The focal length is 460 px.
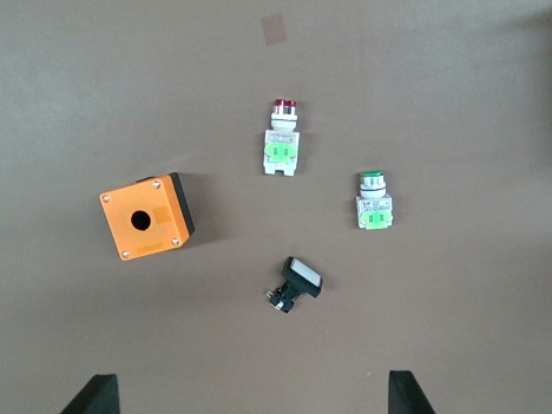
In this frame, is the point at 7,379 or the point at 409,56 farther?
the point at 7,379

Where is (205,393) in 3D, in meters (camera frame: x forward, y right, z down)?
(0.595, -0.091, 0.243)

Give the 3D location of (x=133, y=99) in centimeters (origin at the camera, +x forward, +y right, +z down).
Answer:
(52.6, -16.3, -12.3)

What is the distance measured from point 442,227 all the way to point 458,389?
216 millimetres

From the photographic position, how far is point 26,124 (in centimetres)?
53.8

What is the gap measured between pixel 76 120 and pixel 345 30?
1.062 ft

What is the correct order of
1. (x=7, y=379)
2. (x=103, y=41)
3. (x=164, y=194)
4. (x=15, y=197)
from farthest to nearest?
(x=7, y=379) > (x=15, y=197) > (x=103, y=41) > (x=164, y=194)

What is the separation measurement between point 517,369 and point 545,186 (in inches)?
9.18

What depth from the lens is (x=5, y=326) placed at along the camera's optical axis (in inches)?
23.28

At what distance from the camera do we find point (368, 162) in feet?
1.723

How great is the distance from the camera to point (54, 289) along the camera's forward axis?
0.578 m

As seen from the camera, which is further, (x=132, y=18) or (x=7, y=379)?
(x=7, y=379)

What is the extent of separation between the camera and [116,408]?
0.150 meters

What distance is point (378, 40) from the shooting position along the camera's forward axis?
49.9 centimetres

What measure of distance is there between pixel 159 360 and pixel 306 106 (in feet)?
1.207

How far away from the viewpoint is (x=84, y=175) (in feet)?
1.793

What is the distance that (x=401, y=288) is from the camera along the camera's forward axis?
0.552m

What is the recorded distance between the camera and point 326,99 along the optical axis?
51.5 cm

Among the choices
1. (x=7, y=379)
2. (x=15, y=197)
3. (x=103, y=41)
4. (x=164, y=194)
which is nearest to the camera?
(x=164, y=194)

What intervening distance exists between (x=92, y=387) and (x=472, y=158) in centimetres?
48.4

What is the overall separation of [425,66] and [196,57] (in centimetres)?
25.4

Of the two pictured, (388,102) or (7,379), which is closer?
(388,102)

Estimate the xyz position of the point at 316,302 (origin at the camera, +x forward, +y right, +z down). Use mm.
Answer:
(562, 50, 118)
